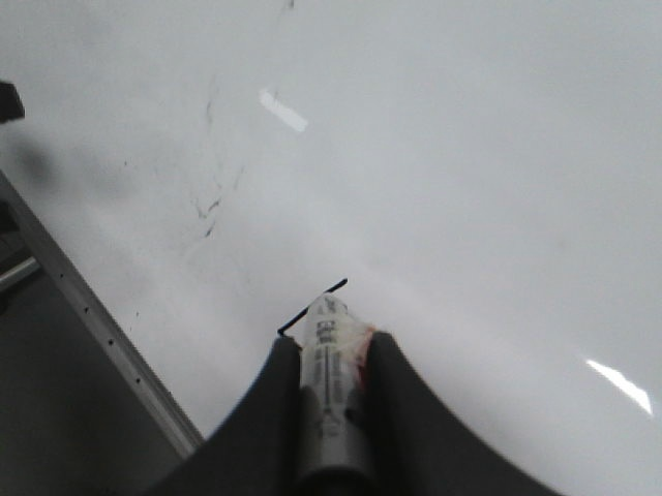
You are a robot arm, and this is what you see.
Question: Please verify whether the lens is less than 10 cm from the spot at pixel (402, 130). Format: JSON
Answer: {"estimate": false}

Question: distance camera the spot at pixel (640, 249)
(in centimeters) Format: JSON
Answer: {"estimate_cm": 19.3}

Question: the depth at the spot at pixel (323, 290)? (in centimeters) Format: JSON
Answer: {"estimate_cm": 25.6}

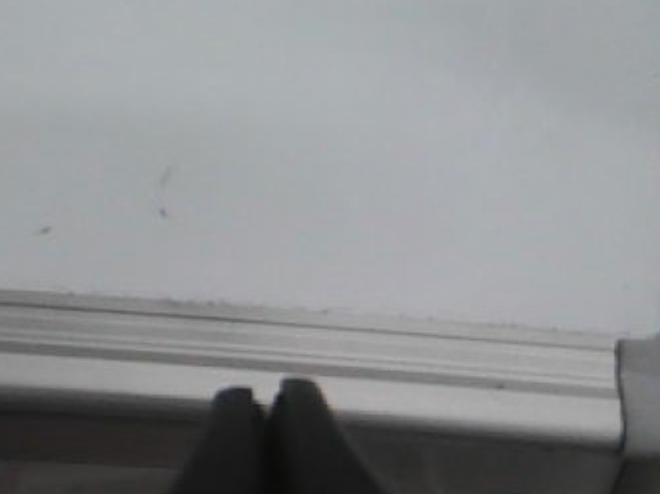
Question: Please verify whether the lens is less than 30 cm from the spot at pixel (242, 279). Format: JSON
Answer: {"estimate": true}

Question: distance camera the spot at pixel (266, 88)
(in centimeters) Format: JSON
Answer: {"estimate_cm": 19.0}

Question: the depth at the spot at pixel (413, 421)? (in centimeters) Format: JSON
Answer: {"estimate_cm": 18.3}

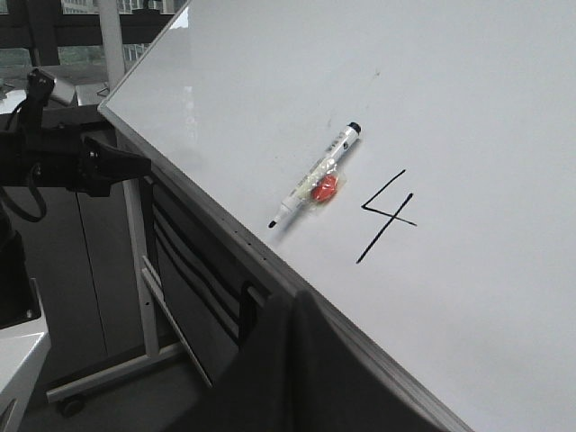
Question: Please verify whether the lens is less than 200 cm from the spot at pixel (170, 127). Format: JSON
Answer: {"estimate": true}

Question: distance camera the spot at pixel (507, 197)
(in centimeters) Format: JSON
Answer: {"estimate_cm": 32.0}

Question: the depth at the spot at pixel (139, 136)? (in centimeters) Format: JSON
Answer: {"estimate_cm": 75.6}

